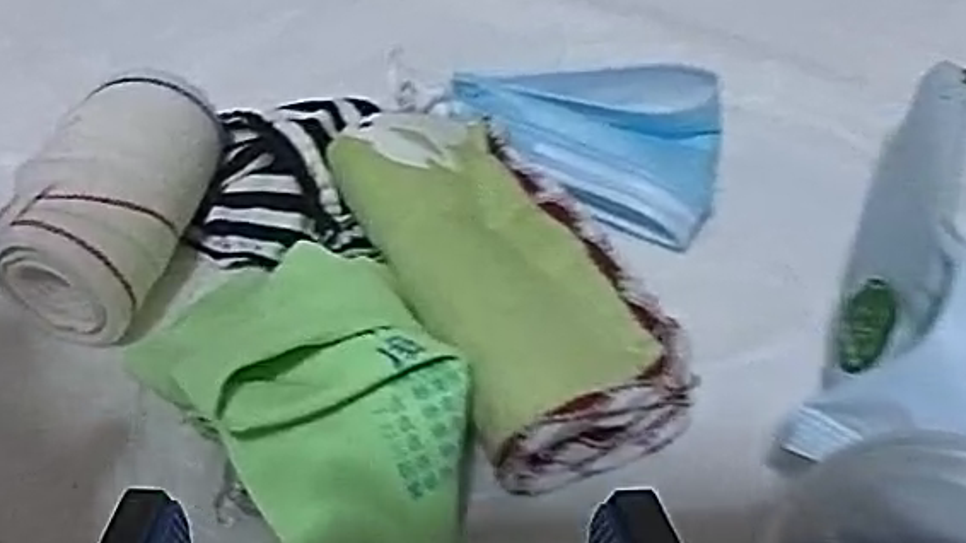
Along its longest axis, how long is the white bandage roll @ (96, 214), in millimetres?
About 76 mm.

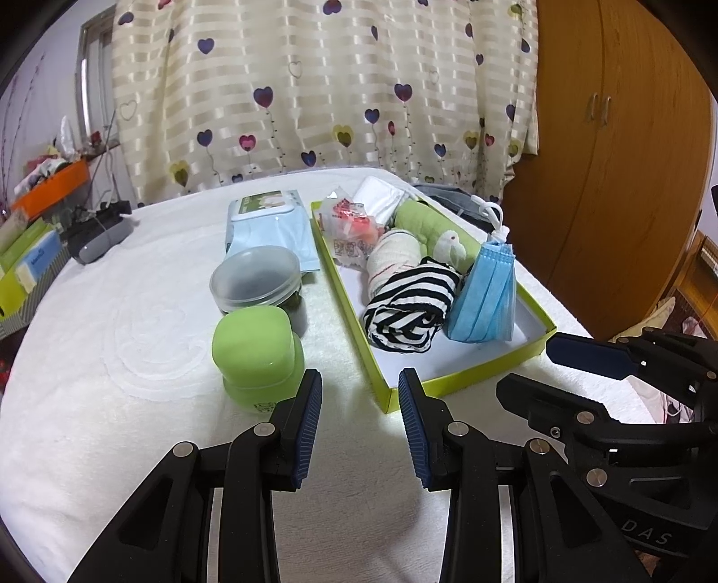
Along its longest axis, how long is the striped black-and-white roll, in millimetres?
About 77 mm.

